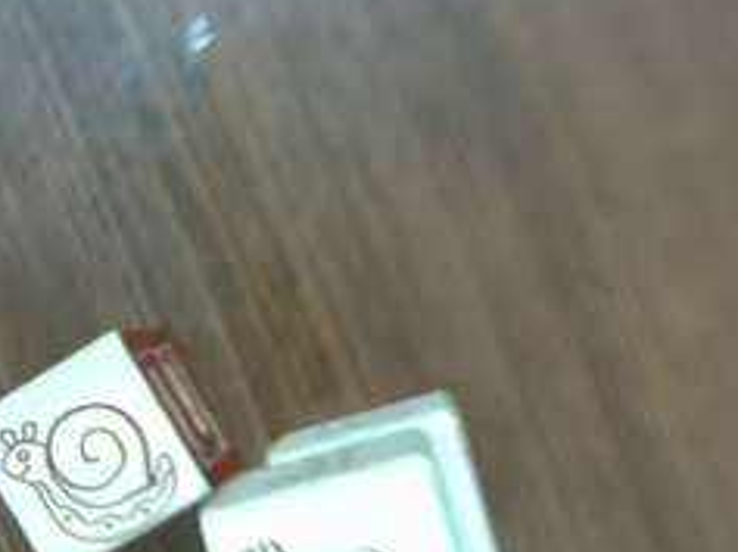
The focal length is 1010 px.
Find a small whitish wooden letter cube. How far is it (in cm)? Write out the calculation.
Pixel: (104, 450)
Edge pixels: (57, 366), (148, 529)
Size in the image = √((148 - 57)² + (529 - 366)²) = 187 px
True size ≈ 3.0 cm
Distance = focal length × true size / size in the image = 1010 × 3.0 / 187 = 16.2 cm
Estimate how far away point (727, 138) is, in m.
0.175
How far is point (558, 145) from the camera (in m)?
0.178
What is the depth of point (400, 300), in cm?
18.3
